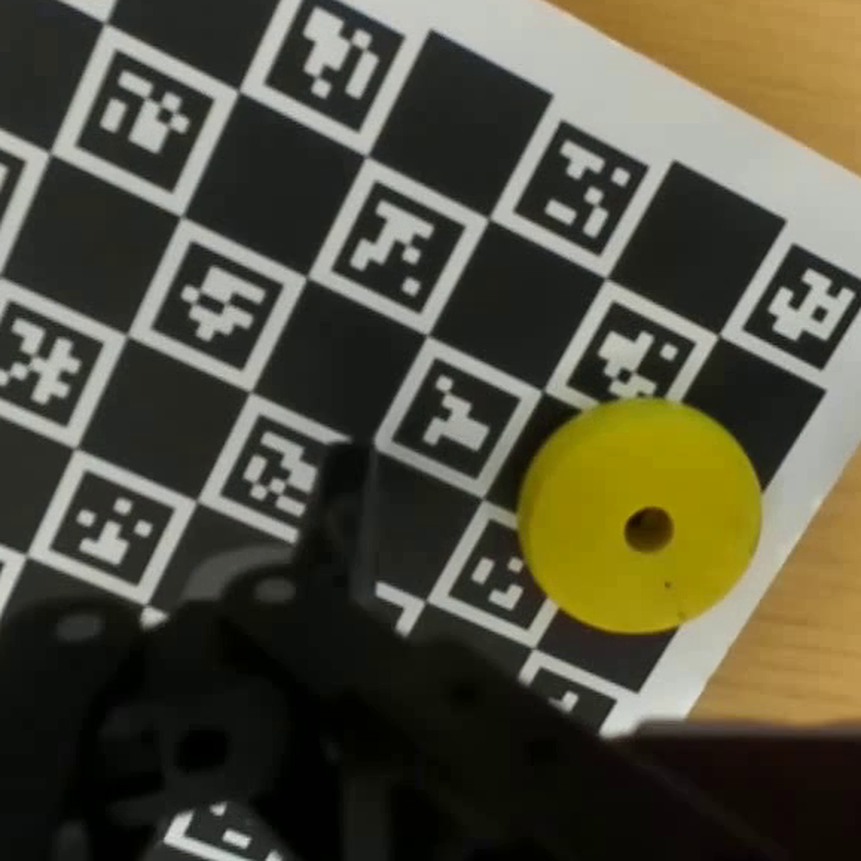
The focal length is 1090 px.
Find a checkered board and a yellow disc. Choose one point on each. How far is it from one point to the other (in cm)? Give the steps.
Checkered board: pixel (76, 182), depth ≈ 15.7 cm
Yellow disc: pixel (637, 516), depth ≈ 17.4 cm
Difference in the image plane ≈ 9.8 cm
Depth difference = 17.4 - 15.7 = 1.7 cm
Straight-line distance = √(difference in the image plane² + depth difference²) = √(9.8² + 1.7²) = 9.9 cm
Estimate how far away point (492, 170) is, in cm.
16.0
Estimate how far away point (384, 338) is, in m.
0.17
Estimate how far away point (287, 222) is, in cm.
16.1
